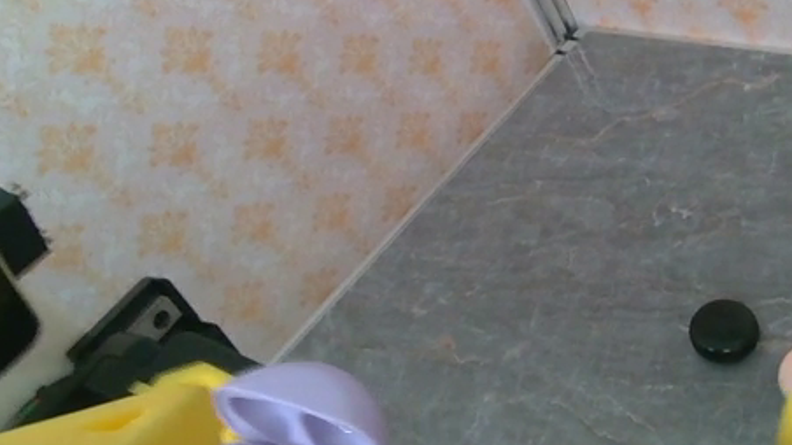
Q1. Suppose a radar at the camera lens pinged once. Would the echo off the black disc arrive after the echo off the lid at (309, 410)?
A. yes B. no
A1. A. yes

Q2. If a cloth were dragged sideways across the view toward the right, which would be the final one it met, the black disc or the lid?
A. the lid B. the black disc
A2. B. the black disc

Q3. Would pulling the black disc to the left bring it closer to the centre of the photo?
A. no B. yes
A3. B. yes

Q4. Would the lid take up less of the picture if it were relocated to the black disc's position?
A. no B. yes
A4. B. yes

